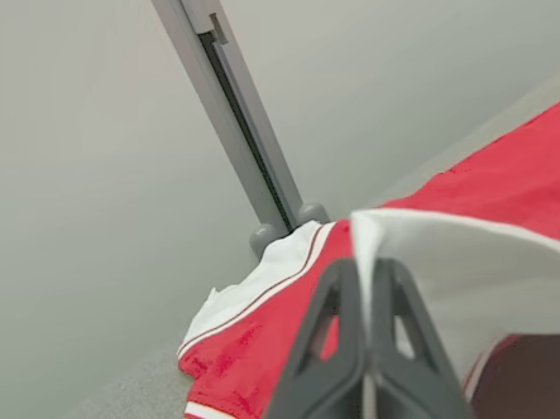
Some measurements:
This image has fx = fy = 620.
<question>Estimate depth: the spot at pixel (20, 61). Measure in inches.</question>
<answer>Its depth is about 24.8 in.</answer>
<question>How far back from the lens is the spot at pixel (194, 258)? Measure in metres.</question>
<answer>Around 0.767 m.</answer>
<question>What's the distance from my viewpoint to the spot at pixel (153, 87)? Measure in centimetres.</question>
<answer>It's 69.0 cm away.</answer>
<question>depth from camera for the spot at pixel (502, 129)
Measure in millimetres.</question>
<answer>The depth is 533 mm.</answer>
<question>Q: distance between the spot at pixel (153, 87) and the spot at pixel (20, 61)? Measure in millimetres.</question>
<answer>Close to 127 mm.</answer>
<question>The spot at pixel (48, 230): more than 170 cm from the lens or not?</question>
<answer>No.</answer>
